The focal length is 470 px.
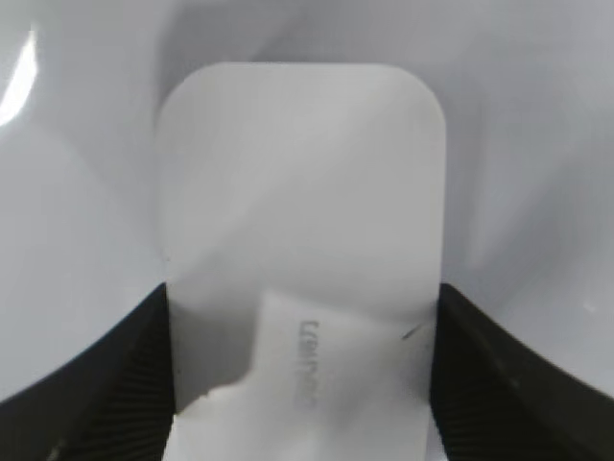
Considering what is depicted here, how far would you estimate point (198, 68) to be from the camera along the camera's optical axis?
118 mm

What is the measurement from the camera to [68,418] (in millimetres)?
65

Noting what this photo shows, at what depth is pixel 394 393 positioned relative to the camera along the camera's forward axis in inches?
4.24

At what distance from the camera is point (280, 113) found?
96 mm

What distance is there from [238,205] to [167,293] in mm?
27

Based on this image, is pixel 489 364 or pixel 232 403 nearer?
pixel 489 364

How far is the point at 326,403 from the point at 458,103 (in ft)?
0.263

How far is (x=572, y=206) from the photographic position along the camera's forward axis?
0.421 ft

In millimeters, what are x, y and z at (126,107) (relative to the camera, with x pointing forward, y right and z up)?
(120, -47, 27)

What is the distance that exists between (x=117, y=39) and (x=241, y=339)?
0.255 ft

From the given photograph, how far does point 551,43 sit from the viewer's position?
0.381 ft

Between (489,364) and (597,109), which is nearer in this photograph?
(489,364)

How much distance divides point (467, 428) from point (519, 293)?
0.057 metres

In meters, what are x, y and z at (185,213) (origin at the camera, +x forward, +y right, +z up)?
(0.099, -0.026, 0.000)

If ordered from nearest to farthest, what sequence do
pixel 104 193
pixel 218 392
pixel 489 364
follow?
pixel 489 364
pixel 218 392
pixel 104 193

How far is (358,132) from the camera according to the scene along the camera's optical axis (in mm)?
97

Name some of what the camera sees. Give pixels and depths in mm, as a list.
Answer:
- eraser (301, 192): 98 mm

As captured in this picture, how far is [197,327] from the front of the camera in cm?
10.4
